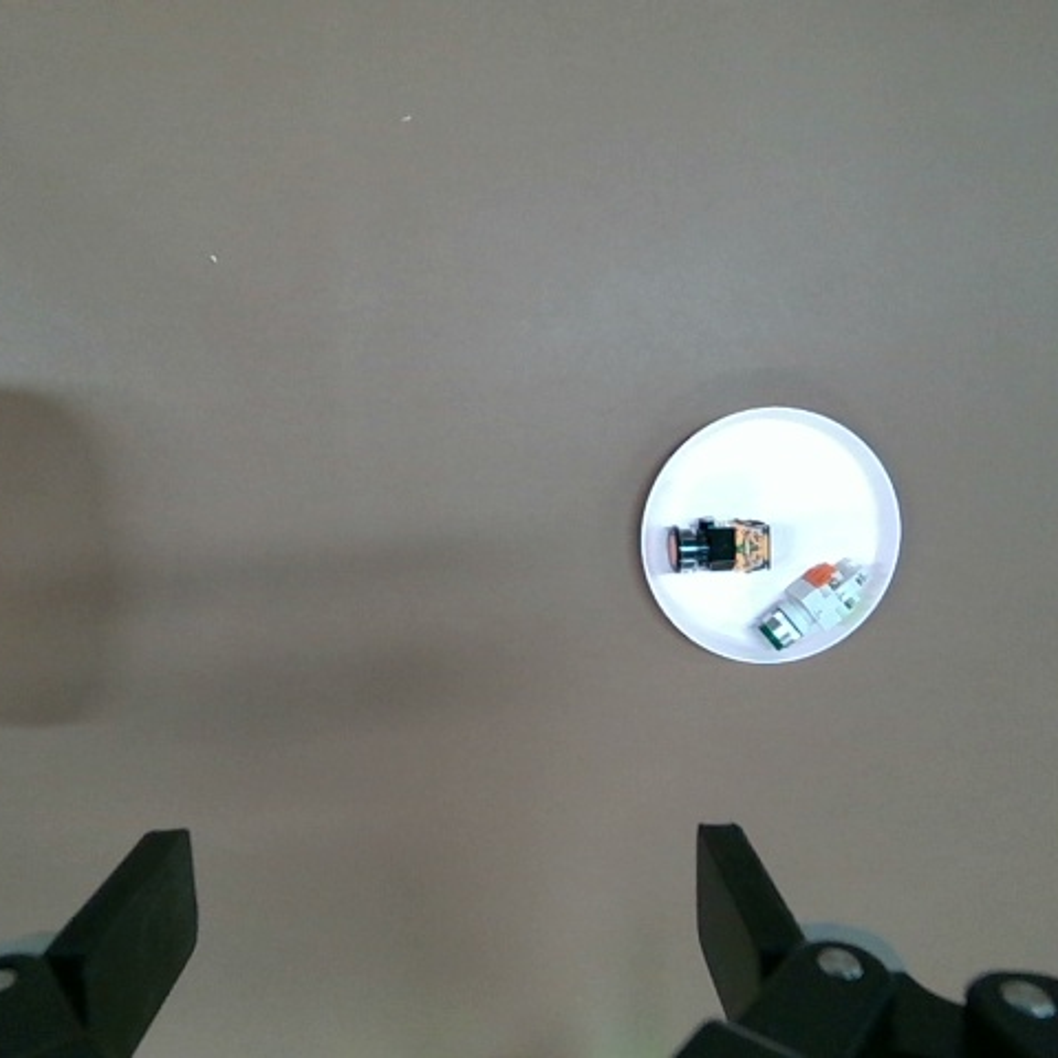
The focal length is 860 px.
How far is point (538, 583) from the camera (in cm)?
63.4
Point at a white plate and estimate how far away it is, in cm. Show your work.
Pixel: (787, 468)
Endpoints: (642, 535), (900, 535)
Size in the image = 900 - 642 = 258 px
Real size ≈ 18.6 cm
Depth = focal length · real size / size in the image = 860 · 18.6 / 258 = 62.0 cm
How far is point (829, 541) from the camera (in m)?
0.623
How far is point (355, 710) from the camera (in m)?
0.649
